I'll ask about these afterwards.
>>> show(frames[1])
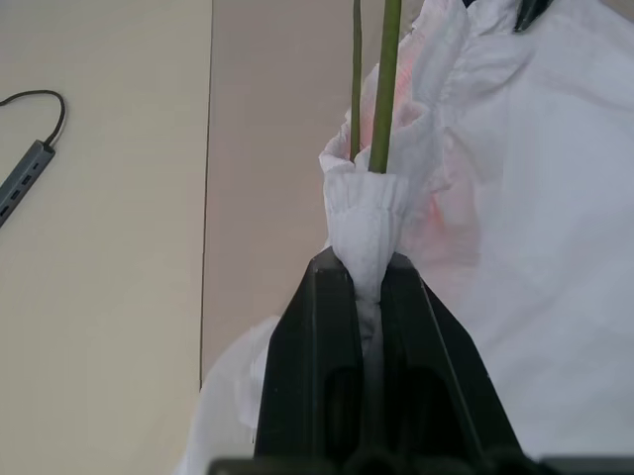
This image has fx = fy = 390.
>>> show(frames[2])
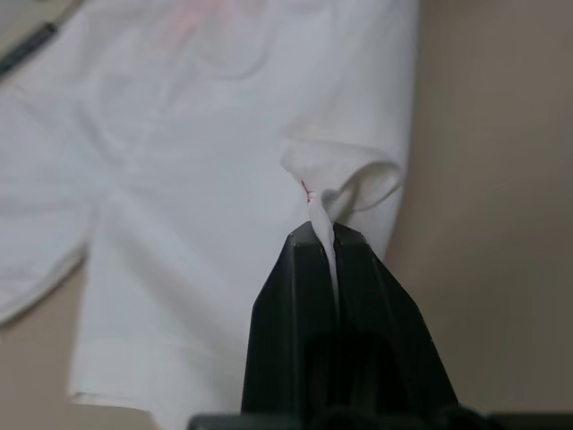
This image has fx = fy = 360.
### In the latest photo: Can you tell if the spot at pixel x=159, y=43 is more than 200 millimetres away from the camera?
Yes.

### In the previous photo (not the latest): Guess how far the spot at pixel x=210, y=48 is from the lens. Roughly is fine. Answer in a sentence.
It's roughly 384 millimetres from the lens.

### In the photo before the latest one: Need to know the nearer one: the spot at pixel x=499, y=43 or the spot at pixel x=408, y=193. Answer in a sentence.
The spot at pixel x=408, y=193 is nearer the lens.

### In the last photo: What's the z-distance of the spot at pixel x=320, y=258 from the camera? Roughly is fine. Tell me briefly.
Looks like 73 millimetres.

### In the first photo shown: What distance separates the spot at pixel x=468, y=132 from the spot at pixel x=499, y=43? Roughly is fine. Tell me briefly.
Around 64 millimetres, point to point.

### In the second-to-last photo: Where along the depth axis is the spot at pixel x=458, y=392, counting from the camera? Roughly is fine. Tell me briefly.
About 60 millimetres.

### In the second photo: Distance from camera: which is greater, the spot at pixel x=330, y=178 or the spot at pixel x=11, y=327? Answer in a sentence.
It would be the spot at pixel x=11, y=327.

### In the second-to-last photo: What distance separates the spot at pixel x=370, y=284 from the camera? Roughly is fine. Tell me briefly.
73 millimetres from the camera.

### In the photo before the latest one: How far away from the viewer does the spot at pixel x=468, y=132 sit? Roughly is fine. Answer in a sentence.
It's 237 millimetres away.

